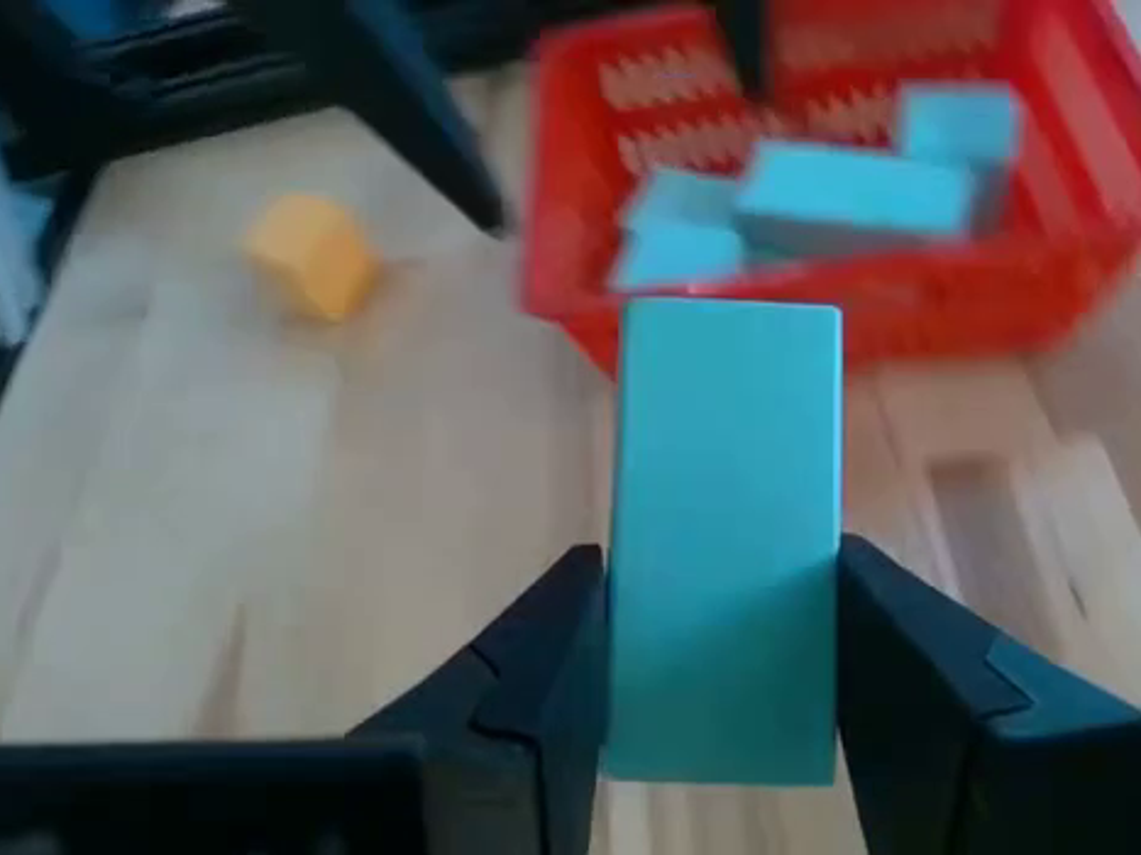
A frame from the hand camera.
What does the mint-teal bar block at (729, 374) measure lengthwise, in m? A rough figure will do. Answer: 0.06m
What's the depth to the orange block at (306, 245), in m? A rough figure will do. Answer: 0.26m
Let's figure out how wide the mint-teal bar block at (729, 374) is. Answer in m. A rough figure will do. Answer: 0.03m
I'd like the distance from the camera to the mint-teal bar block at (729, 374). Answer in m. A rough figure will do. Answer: 0.10m
